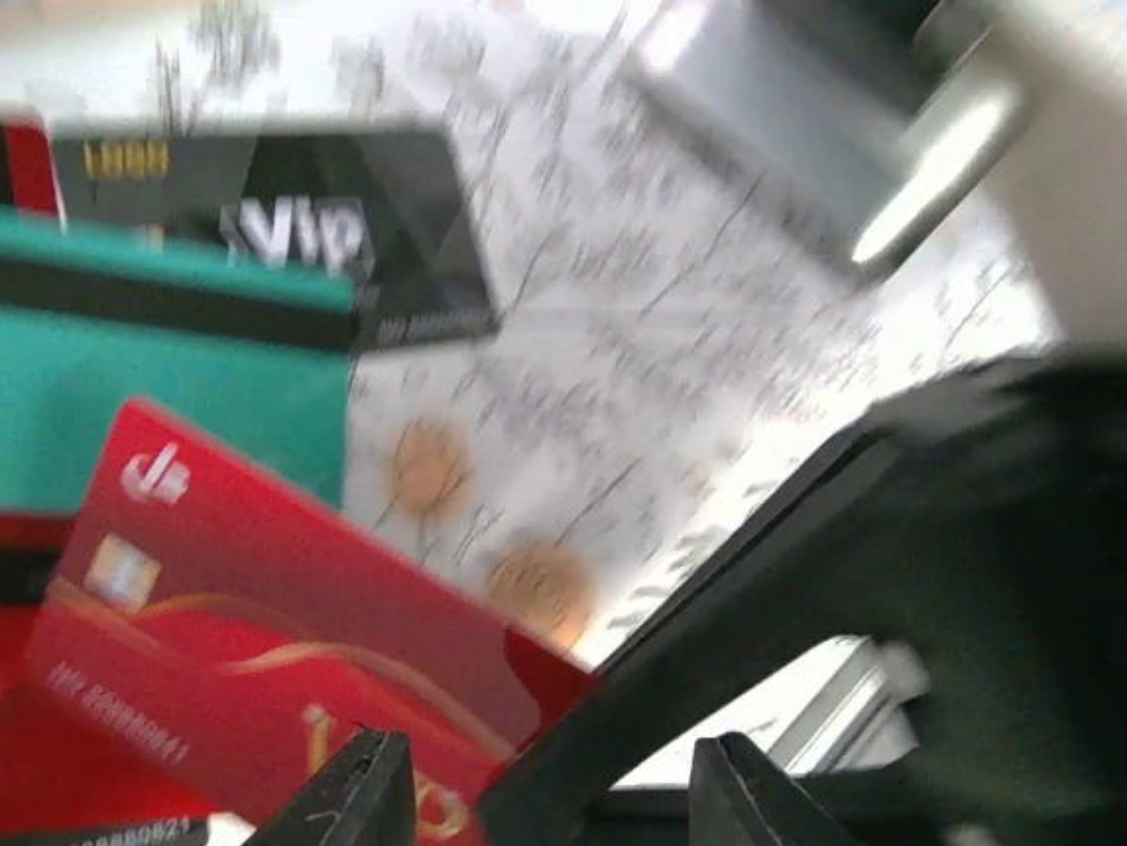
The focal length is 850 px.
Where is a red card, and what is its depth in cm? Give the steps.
Position in the image: (244, 634)
Edge pixels: (76, 531), (481, 788)
Apparent size = √((481 − 76)² + (788 − 531)²) = 480 px
True size ≈ 7.3 cm
Depth = focal length × true size ÷ apparent size = 850 × 7.3 ÷ 480 = 12.9 cm
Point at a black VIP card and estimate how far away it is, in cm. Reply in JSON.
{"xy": [337, 201], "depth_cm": 18.7}
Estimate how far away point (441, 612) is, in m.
0.119
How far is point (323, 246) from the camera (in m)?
0.184
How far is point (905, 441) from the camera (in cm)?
9.0
